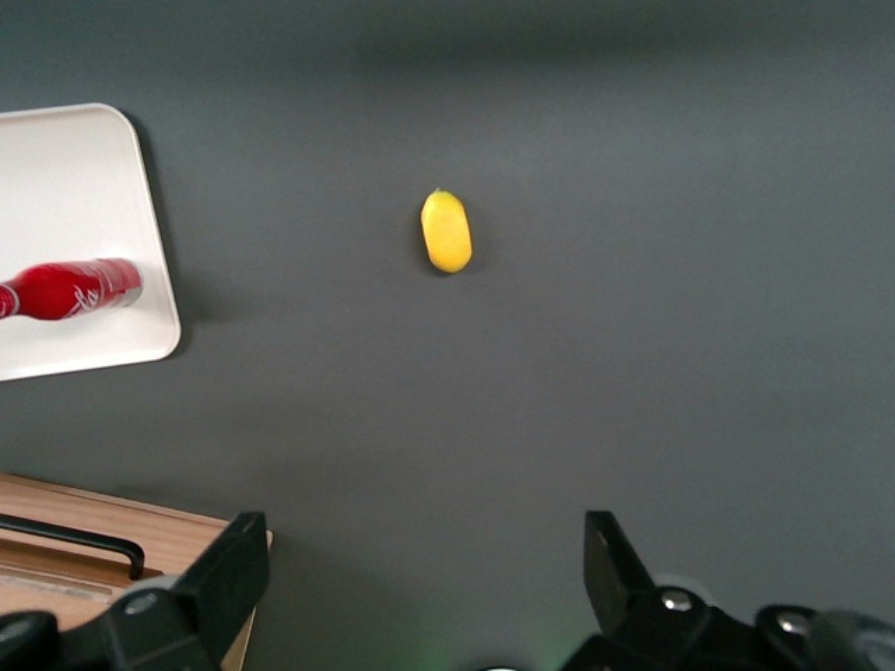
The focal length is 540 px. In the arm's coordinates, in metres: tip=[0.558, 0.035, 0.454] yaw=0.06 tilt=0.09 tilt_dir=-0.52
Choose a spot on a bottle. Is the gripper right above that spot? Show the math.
Bottle: at (51, 292)
Spot straight below the gripper: (417, 314)
Gap right in the image ≈ -0.291 m
Gap up in the image ≈ 0.048 m
Image right, in the arm's axes = (cos(yaw), sin(yaw)) = (cos(0.06), sin(0.06)) = (0.998, 0.060)
Image up, in the arm's axes = (-sin(yaw), cos(yaw)) = (-0.060, 0.998)
Move = gap right × image right + gap up × image up = -0.291 × (0.998, 0.060) + 0.048 × (-0.060, 0.998) = (-0.293, 0.030) m
Goal = tip + move = (0.558, 0.035) + (-0.293, 0.030) = (0.265, 0.065) m
Length of the move = √((-0.293)² + 0.030²) = 0.295 m
Lined up (within 0.02 m)? 0.295 ≥ 0.02, so no
